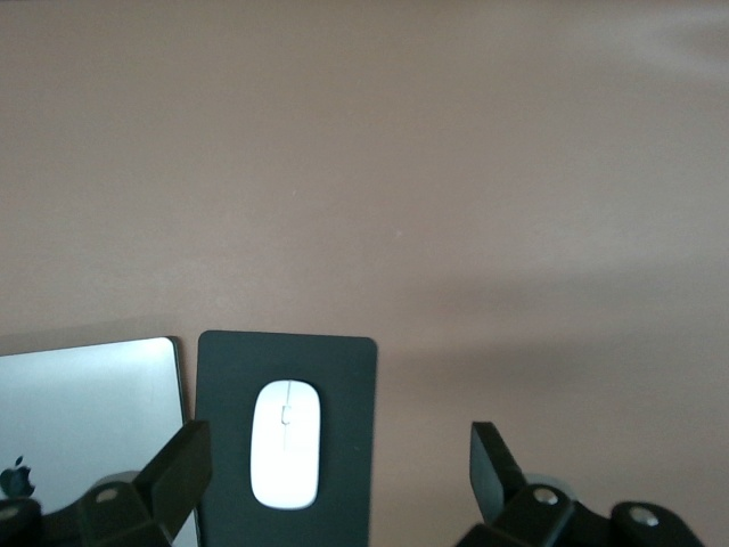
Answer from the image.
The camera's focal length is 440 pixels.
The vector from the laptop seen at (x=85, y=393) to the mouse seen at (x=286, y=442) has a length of 18.3 centimeters.
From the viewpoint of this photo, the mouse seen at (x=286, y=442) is 38.5 centimeters away.
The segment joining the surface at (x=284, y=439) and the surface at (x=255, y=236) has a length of 18.2 centimeters.
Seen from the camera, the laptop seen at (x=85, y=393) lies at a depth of 38.7 centimeters.
